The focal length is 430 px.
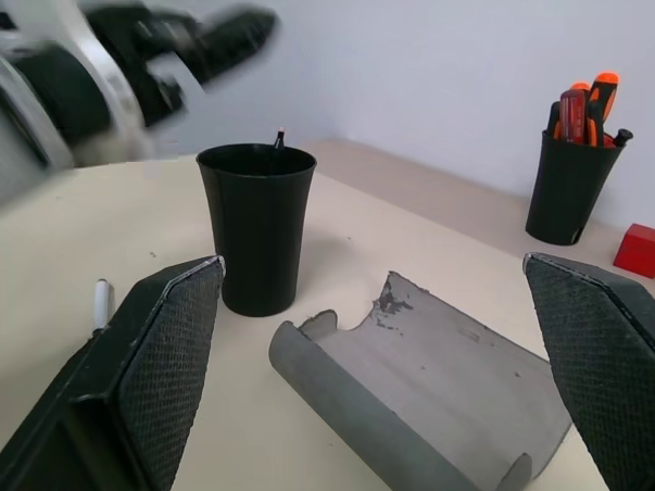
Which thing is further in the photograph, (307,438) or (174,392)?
(307,438)

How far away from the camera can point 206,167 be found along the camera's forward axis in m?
0.28

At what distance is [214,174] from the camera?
27.0cm

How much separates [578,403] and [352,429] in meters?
0.17

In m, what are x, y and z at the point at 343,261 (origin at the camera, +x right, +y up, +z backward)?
(0.016, -0.015, -0.422)

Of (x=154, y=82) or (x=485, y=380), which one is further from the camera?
(x=485, y=380)

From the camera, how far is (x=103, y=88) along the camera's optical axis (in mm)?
193

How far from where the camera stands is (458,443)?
0.24 m

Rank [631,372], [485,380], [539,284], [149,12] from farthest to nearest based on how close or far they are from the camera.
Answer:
1. [485,380]
2. [149,12]
3. [539,284]
4. [631,372]

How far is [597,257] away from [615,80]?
188 mm

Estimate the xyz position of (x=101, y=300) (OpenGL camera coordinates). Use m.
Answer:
(-0.177, -0.043, -0.334)

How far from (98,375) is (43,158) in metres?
0.17

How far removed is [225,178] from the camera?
0.870ft

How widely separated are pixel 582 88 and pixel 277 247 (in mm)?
389

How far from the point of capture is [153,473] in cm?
6.4

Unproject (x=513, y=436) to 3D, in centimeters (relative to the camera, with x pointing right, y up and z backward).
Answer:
(10.7, -11.0, -24.4)

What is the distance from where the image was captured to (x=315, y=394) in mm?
243

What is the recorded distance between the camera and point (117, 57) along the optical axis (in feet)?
0.66

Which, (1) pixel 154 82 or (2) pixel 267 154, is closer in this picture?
(1) pixel 154 82

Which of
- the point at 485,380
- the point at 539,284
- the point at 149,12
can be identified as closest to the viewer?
the point at 539,284

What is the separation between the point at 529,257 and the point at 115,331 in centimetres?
8.8

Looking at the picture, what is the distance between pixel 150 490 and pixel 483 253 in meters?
0.44

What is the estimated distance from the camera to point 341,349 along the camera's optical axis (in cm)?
30.7
